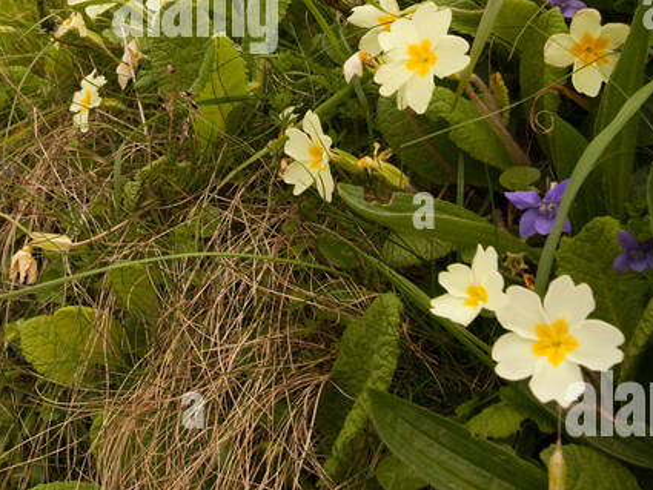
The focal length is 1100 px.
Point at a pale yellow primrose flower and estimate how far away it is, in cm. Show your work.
Position in the image: (553, 340)
Edge pixels: (495, 318), (618, 361)
Apparent size = √((618 - 495)² + (361 - 318)²) = 130 px
True size ≈ 3.2 cm
Depth = focal length × true size / apparent size = 1100 × 3.2 / 130 = 27.1 cm
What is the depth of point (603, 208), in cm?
31.8
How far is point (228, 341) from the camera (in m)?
0.374
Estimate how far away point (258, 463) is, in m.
0.349
